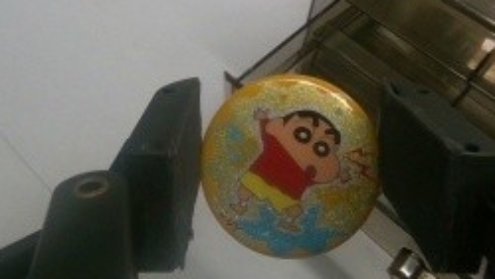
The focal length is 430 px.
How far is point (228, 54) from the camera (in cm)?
26.9
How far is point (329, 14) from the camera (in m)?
0.213
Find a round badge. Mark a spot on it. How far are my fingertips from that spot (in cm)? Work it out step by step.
Where the fingertips would meet: pixel (286, 113), depth ≈ 11.2 cm
Round badge: pixel (290, 171), depth ≈ 8.3 cm
Forward = object depth - fingertip depth = 8.3 - 11.2 = -2.9 cm
Right of the fingertips ≈ -0.2 cm
Down from the fingertips ≈ 0.9 cm
Total distance = sqrt(forward^2 + right^2 + down^2) = sqrt((-2.9)^2 + (-0.2)^2 + 0.9^2) = 3.0 cm
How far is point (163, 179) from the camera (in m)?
0.071
